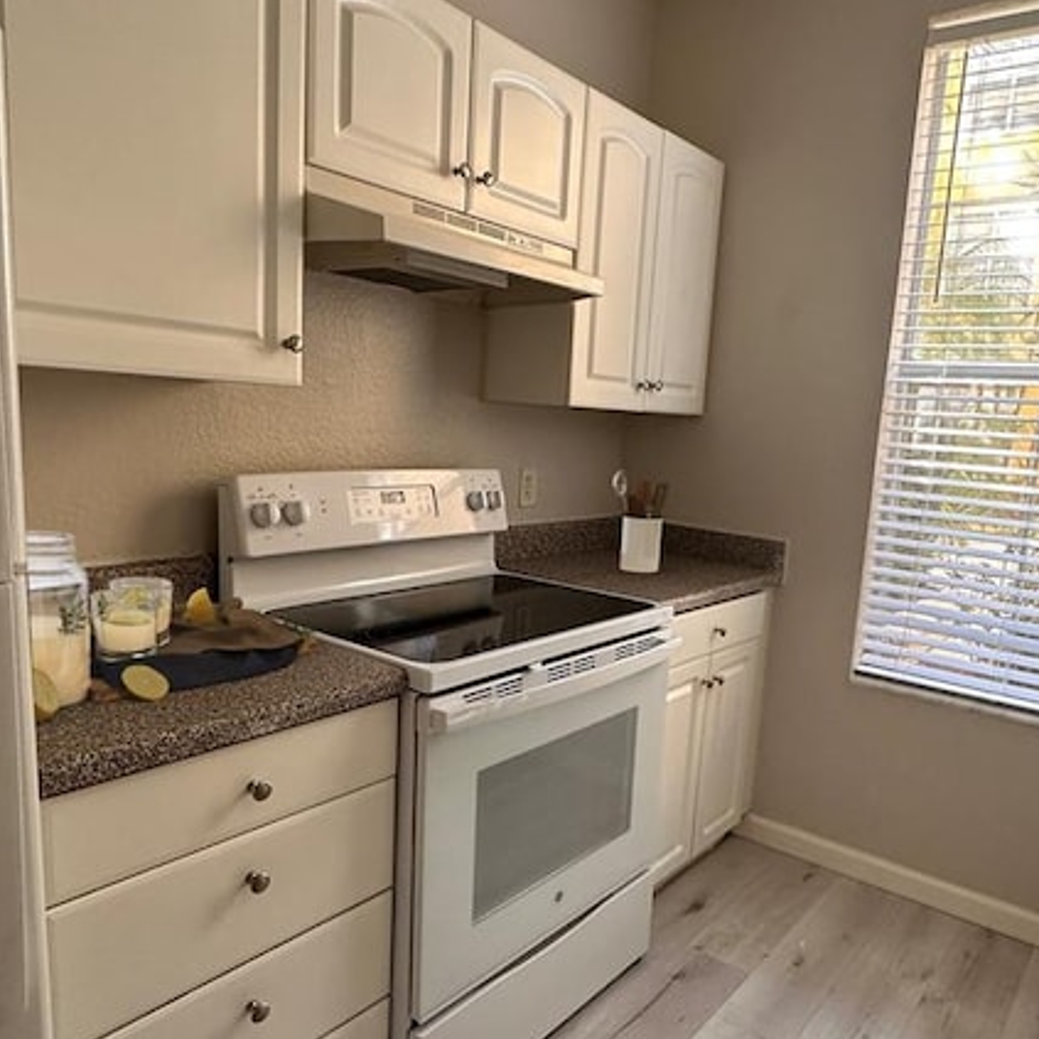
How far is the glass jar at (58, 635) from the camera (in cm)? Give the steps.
Edge pixels: (55, 533), (66, 709)
Physical size ~ 25.5 cm
Size in the image = sqrt((66 - 55)**2 + (709 - 533)**2) = 176 px
Focal length ~ 840 px
Distance from the camera = focal length * physical size / size in the image = 840 * 25.5 / 176 = 121.7 cm
